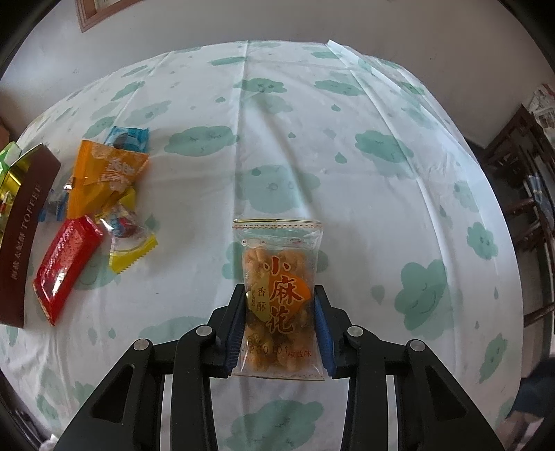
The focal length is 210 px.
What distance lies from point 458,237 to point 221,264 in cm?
21.6

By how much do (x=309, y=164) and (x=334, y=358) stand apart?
149mm

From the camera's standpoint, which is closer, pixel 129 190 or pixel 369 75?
pixel 129 190

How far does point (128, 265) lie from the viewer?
122 millimetres

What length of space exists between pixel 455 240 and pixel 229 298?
0.677ft

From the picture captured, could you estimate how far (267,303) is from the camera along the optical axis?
104mm

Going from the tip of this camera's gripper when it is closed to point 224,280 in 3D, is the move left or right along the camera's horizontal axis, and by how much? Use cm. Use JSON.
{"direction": "left", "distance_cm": 3.5}

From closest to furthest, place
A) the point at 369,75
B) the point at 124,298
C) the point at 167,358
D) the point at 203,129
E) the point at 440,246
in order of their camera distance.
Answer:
the point at 167,358
the point at 124,298
the point at 440,246
the point at 203,129
the point at 369,75

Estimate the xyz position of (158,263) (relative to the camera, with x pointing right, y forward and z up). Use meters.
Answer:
(-0.084, 0.132, -0.020)

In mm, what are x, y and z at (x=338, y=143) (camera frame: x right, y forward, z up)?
(58, 185, 87)

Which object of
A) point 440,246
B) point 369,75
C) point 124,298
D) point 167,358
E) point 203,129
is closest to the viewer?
point 167,358

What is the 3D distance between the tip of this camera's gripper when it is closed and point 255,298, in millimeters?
27

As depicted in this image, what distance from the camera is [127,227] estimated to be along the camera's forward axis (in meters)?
0.121

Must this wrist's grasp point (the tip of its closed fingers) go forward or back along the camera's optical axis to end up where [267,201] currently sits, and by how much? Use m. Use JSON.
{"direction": "forward", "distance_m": 0.026}

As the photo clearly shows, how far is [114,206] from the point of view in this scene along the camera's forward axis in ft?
0.398

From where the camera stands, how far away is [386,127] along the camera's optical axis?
20.5cm

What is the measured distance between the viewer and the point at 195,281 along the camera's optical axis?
13.0 cm

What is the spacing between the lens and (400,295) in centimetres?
13.3

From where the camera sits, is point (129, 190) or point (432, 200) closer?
point (129, 190)

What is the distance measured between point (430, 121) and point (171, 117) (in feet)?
1.103

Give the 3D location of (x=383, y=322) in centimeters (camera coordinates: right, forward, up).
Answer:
(7.2, 12.5, -6.0)

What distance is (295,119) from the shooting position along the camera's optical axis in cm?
19.5

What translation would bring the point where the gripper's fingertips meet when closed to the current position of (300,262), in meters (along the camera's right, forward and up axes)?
(0.011, -0.012, 0.021)

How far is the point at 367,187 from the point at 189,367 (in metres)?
0.174

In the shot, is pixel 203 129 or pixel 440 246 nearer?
pixel 440 246

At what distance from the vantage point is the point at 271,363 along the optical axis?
0.321ft

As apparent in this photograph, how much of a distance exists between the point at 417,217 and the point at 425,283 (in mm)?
58
